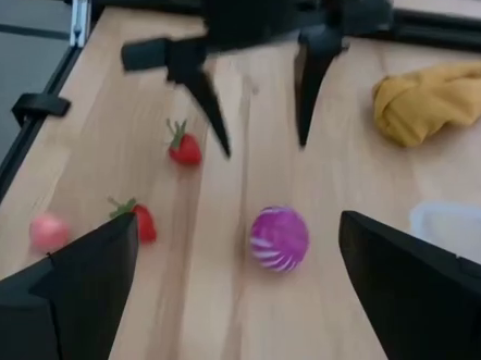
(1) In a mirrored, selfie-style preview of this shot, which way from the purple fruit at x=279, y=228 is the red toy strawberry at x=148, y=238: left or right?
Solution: right
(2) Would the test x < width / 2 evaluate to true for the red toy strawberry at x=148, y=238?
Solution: yes
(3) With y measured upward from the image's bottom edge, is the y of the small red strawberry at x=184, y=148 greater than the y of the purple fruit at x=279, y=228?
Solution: yes
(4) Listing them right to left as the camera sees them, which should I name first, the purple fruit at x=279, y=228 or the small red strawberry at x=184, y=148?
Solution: the purple fruit
